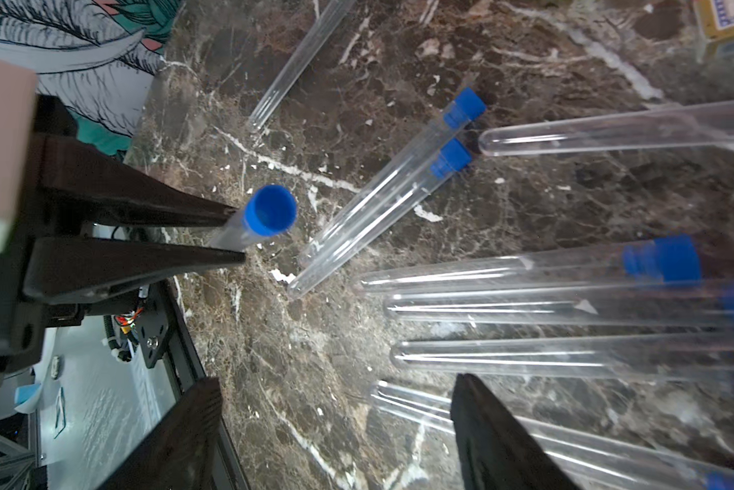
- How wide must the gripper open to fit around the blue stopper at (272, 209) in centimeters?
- about 1.5 centimetres
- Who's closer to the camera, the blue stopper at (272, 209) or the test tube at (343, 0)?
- the blue stopper
